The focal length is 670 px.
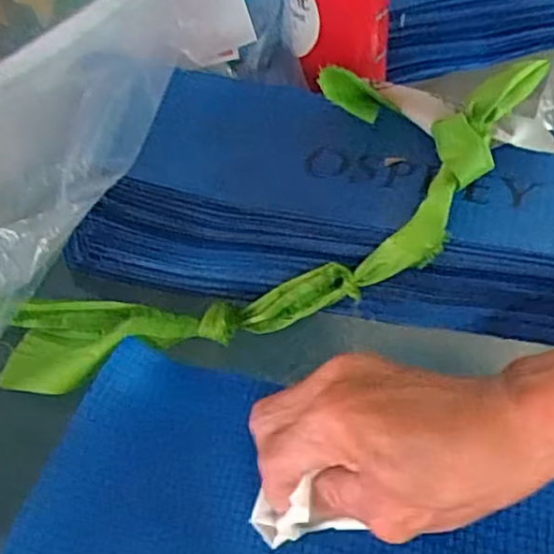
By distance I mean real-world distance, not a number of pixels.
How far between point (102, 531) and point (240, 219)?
0.573ft

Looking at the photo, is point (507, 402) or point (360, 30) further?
point (360, 30)

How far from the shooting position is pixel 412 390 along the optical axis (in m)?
0.270

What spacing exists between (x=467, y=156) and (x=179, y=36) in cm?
22.1

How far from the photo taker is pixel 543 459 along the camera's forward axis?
251 mm

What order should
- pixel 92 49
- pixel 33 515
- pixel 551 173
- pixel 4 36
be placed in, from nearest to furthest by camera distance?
pixel 33 515
pixel 551 173
pixel 92 49
pixel 4 36

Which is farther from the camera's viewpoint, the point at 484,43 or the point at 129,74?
the point at 484,43

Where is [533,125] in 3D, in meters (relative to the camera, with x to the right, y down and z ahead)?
(0.137, -0.080, 0.360)

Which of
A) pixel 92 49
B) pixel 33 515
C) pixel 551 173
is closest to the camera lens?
pixel 33 515

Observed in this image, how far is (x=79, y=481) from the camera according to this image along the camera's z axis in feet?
1.097

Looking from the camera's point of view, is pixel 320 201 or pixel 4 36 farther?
pixel 4 36

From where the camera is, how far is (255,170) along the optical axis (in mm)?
370

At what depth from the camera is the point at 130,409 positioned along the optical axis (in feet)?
1.168

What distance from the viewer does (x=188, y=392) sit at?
1.200ft

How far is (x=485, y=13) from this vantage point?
537mm

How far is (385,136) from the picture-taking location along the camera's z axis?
0.380 m

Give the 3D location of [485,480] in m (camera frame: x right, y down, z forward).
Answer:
(0.079, 0.077, 0.253)

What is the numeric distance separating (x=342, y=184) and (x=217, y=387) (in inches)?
5.14

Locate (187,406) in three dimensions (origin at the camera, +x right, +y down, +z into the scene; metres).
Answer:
(-0.048, 0.070, 0.361)

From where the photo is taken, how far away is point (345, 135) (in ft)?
1.263

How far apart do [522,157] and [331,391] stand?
7.10 inches

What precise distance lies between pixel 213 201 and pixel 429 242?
121 mm

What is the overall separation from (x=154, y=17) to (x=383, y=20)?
14.7 cm
